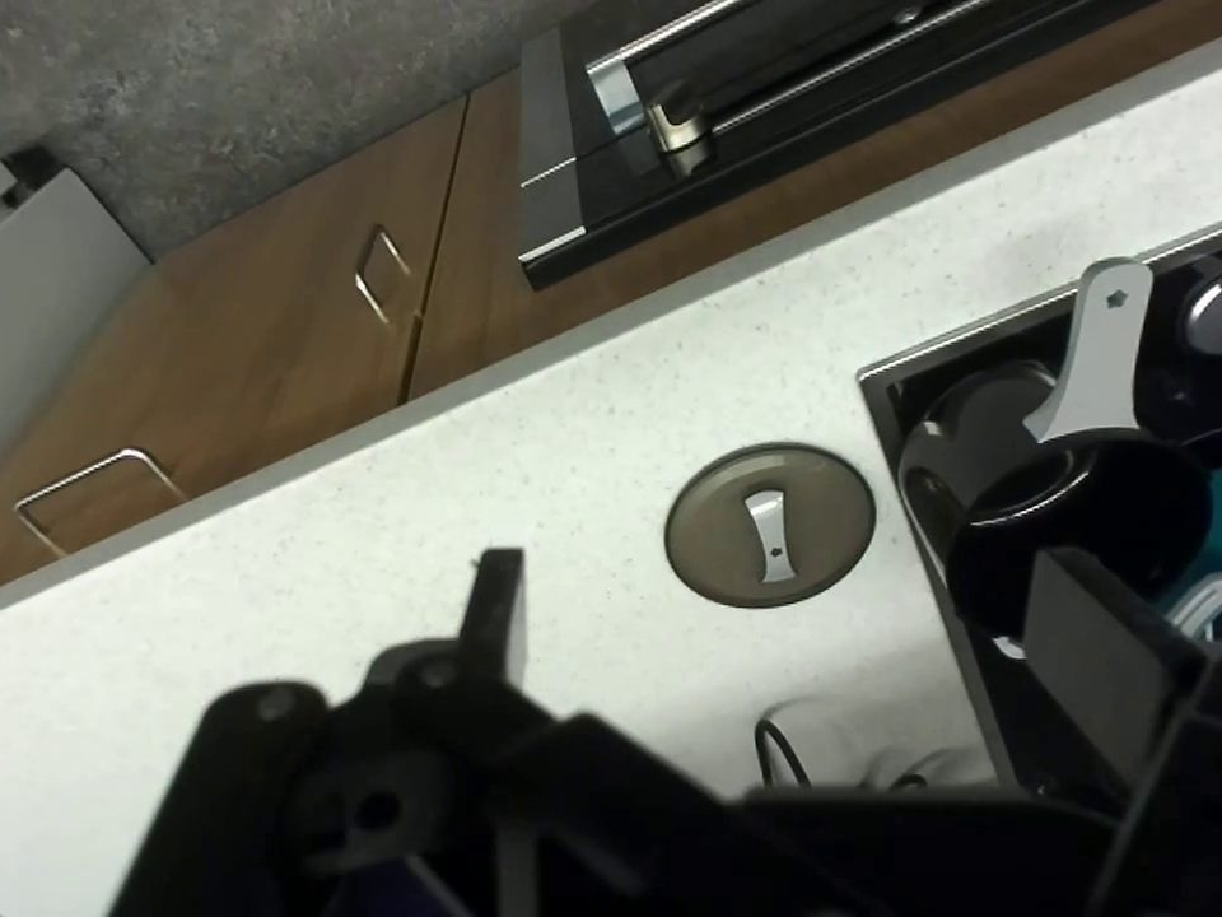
Q1. Toward the grey bar handle at (127, 454): must the lid shift left or right in the frame?
A1. Left.

Q2. Going from the silvery strap handle at (1090, 403) to the lid at (773, 517), what are the camera-frame left/right, up/down and forward/back distances?
A2. Left: 10.1 centimetres / down: 5.2 centimetres / forward: 11.8 centimetres.

Q3. Is the lid narrow enough to fit between gripper fingers that open to 6 centimetres?
A3. No.

Q4. When the grey bar handle at (127, 454) is moved over to the silvery strap handle at (1090, 403), does it end up farther from the camera or closer to it?
A4. Closer.

